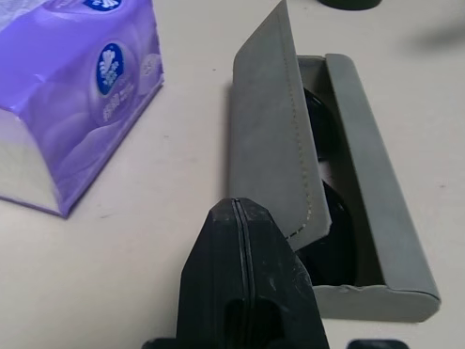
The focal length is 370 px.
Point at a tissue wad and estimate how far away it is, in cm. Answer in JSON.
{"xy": [19, 121], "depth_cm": 13.9}
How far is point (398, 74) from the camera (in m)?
0.266
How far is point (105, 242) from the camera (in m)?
0.176
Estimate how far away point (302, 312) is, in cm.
7.7
